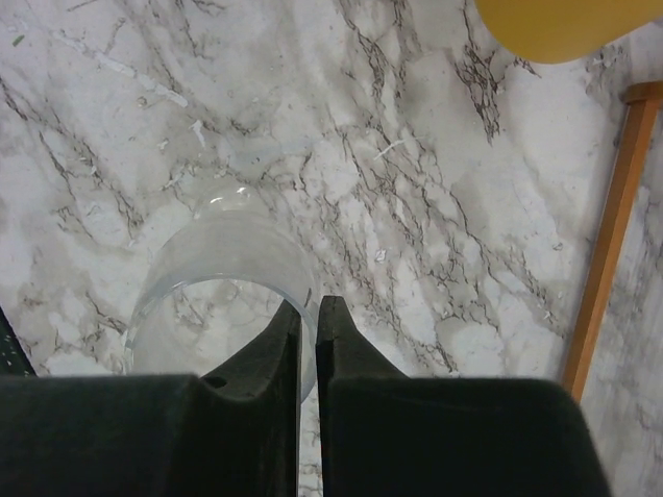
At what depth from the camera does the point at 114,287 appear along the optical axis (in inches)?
11.73

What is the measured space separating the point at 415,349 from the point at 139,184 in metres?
0.24

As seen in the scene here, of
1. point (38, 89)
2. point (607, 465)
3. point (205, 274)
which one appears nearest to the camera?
point (205, 274)

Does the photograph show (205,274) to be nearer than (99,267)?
Yes

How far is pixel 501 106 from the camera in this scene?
297 millimetres

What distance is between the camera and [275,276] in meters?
0.15

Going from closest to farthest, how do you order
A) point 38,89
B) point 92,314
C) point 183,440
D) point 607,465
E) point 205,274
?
point 183,440, point 205,274, point 38,89, point 92,314, point 607,465

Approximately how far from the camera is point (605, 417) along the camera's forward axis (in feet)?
1.20

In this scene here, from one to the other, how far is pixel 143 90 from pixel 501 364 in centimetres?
34.5

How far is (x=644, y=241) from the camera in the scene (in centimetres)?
33.2

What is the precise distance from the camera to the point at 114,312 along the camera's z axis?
11.88 inches

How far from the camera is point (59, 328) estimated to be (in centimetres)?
30.0

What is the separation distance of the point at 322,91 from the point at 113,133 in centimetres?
14.5

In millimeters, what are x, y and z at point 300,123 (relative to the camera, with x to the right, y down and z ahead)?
(-21, -87, 286)

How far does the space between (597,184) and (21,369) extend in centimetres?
46.3

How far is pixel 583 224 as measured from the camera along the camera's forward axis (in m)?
0.32

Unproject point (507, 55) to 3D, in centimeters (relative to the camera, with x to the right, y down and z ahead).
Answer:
(12.5, -13.7, 29.0)

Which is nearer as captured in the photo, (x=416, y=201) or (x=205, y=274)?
(x=205, y=274)

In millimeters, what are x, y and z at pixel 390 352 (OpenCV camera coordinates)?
(48, 84, 331)

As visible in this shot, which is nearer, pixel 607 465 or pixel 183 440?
pixel 183 440

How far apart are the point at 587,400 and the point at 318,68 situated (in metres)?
0.36

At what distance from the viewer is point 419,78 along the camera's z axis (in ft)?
0.94
